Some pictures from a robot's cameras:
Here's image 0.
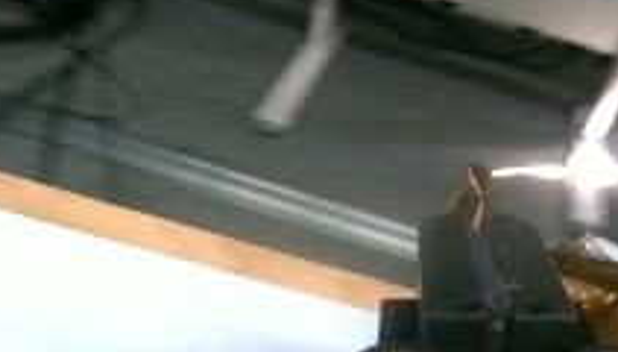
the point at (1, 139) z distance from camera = 4.4 feet
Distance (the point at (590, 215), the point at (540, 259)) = 4.7 feet
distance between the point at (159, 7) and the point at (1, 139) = 2.0 feet
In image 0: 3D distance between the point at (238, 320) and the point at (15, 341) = 0.3 feet
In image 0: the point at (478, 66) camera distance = 6.1 feet
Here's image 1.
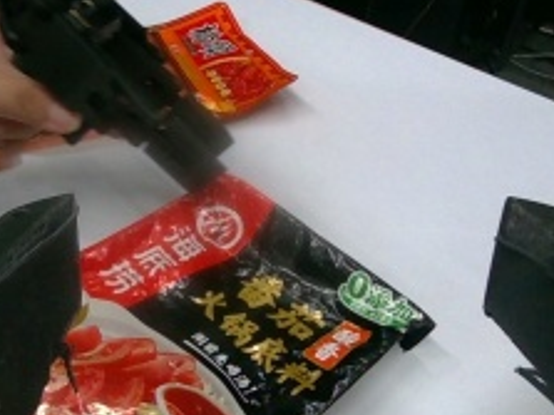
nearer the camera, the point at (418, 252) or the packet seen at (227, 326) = the packet seen at (227, 326)
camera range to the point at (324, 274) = 0.9 feet
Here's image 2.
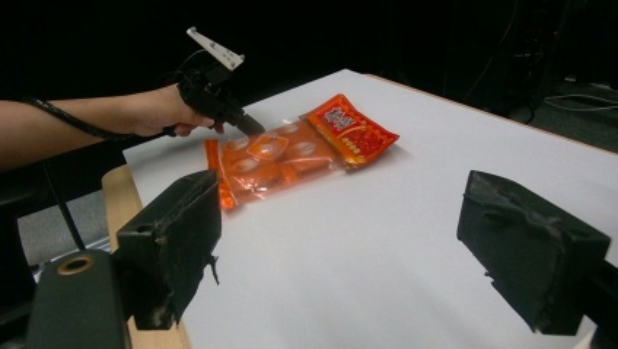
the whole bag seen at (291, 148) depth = 1.5 feet
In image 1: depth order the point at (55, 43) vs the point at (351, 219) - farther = the point at (351, 219)
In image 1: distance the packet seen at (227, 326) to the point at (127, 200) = 0.4 feet
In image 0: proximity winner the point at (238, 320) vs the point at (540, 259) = the point at (540, 259)
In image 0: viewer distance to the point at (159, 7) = 5.9 feet
